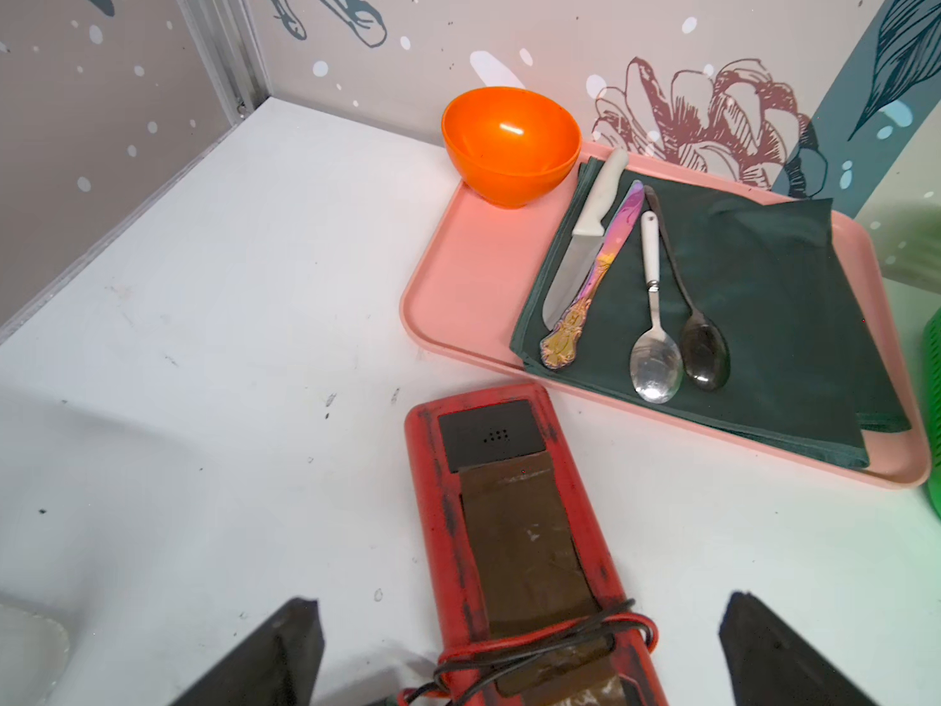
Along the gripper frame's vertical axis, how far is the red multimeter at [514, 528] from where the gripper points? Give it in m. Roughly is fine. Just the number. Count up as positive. -0.07
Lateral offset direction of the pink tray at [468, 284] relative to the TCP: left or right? left
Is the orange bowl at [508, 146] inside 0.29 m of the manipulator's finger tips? nope
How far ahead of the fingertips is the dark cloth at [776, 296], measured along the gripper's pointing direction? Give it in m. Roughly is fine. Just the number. 0.27
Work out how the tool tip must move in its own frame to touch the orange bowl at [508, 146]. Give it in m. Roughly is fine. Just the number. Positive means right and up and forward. (-0.01, 0.08, 0.36)
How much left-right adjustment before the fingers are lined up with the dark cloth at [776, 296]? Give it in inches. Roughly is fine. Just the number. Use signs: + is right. 8
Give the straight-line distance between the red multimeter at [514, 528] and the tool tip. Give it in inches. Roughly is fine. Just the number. 4
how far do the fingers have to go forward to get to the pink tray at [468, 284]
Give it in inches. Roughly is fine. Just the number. 10
